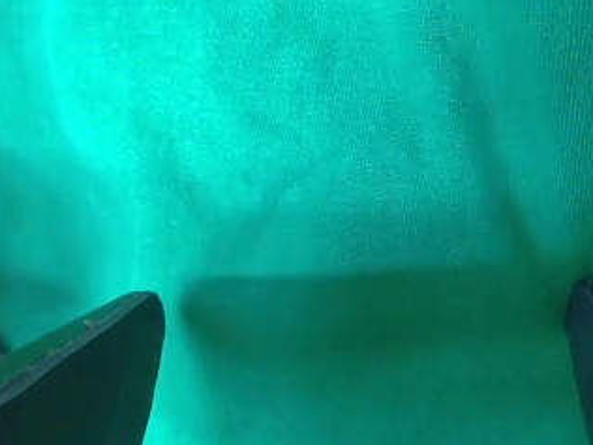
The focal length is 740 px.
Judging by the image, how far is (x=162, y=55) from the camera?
0.16 meters

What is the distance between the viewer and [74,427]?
113 mm

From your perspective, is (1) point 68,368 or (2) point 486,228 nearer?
(1) point 68,368

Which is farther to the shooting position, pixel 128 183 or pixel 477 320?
pixel 128 183

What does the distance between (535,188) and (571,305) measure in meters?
0.03

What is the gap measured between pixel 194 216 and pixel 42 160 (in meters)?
0.05

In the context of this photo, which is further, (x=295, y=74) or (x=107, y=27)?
(x=107, y=27)

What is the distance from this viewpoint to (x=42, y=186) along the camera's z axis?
0.659 ft

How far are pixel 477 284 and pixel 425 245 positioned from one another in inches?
0.50

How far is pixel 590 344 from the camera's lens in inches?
5.10

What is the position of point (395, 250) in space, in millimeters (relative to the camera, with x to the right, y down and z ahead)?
(19, 6, 145)

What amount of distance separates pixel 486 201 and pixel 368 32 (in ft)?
0.13

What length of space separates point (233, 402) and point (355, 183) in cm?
6.2

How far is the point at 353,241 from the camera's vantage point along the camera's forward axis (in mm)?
149

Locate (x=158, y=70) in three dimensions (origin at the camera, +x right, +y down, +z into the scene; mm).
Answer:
(-29, -33, 163)

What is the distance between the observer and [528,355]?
0.461 ft

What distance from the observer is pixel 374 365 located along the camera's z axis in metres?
0.15

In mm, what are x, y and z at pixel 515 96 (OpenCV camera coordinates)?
(39, -22, 129)

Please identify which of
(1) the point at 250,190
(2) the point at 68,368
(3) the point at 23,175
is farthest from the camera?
(3) the point at 23,175

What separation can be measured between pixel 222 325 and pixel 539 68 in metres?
0.09

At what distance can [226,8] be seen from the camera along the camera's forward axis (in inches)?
5.97

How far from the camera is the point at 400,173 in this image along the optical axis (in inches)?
5.54

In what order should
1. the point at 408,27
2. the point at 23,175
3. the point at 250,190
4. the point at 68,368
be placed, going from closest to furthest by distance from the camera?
the point at 68,368
the point at 408,27
the point at 250,190
the point at 23,175
